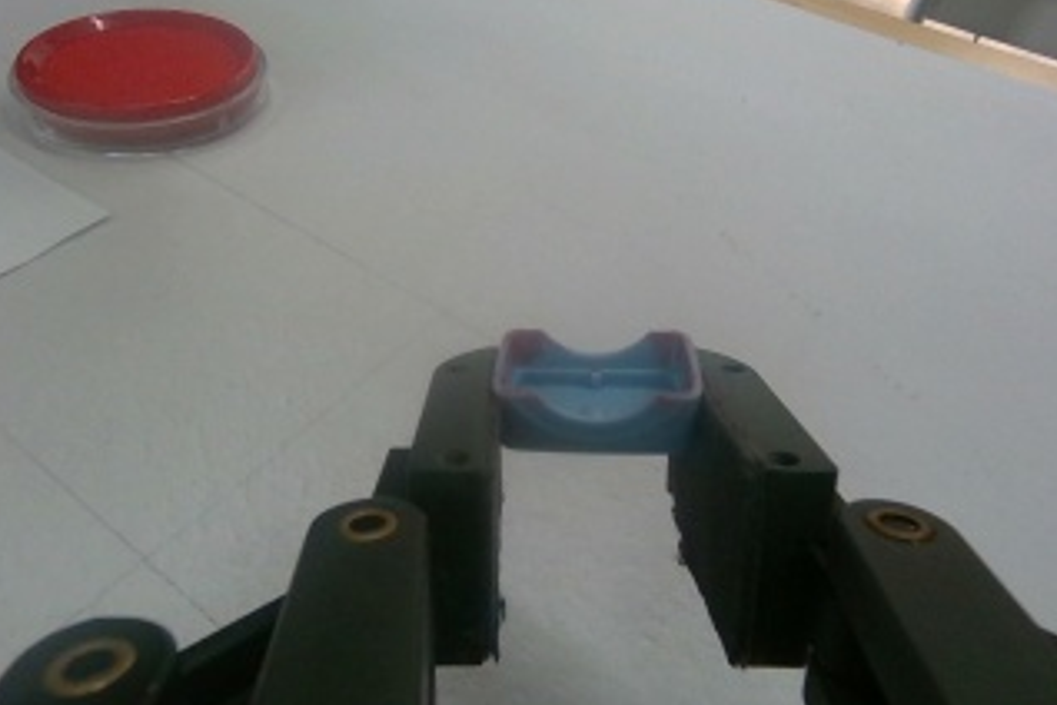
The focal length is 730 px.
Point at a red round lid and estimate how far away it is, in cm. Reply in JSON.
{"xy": [134, 64], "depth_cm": 24.4}
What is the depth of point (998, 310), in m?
0.219
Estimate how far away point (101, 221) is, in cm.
20.7
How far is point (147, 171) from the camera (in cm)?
22.5
